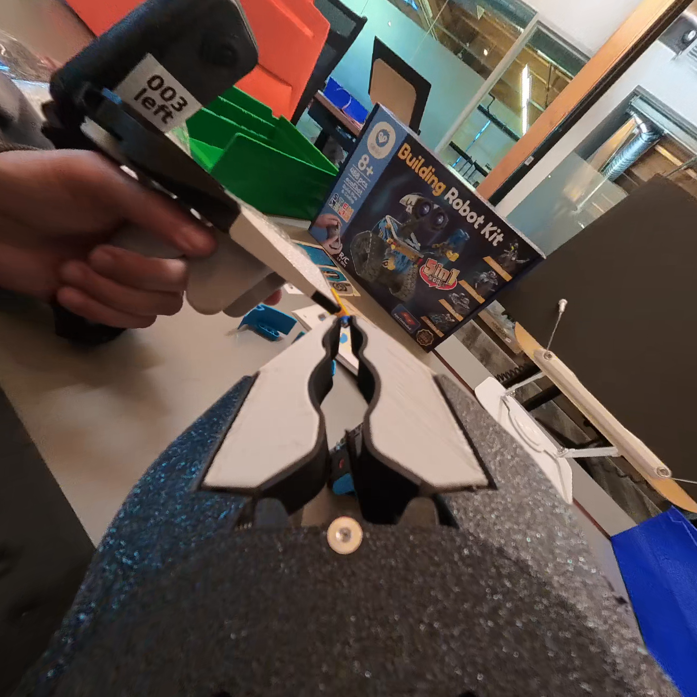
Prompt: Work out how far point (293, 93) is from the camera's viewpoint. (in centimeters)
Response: It's 61.0 cm away.

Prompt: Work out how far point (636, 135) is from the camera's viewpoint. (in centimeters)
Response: It's 325.4 cm away.

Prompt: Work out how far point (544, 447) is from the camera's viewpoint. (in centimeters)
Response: It's 54.8 cm away.

